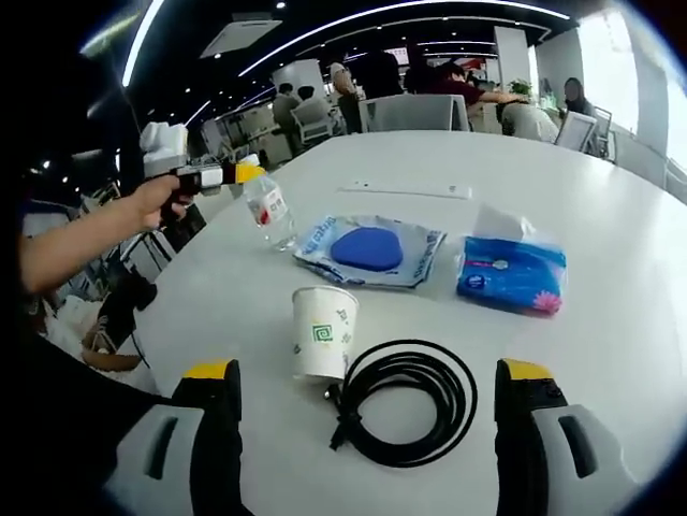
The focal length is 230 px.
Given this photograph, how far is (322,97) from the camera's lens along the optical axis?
245.1 cm

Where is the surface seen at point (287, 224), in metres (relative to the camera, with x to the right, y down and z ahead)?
(-0.129, -0.066, 0.376)

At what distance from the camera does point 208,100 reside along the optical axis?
3.41 metres

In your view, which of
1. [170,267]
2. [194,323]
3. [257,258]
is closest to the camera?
[194,323]

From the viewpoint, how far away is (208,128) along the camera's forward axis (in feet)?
12.19

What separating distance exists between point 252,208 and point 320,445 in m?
0.35

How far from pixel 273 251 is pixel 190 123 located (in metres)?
5.75

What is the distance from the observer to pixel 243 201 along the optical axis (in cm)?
69.3

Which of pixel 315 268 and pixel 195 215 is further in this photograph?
pixel 195 215

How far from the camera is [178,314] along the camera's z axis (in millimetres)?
344

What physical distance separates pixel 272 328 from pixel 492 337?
272 millimetres

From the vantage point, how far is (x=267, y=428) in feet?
0.59

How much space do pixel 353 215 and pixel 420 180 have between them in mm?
193

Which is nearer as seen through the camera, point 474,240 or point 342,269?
point 474,240

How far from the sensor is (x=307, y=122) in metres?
2.67

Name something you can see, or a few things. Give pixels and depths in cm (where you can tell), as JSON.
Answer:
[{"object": "blue tissue pack", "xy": [512, 274], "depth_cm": 22.1}, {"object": "coiled black cable", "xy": [406, 400]}, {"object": "thin white strip", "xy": [406, 189], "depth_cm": 47.1}, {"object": "white paper cup", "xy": [324, 331], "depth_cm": 19.4}]

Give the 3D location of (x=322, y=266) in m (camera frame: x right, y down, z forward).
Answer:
(-0.057, 0.006, 0.331)

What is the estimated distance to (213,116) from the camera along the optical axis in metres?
3.68
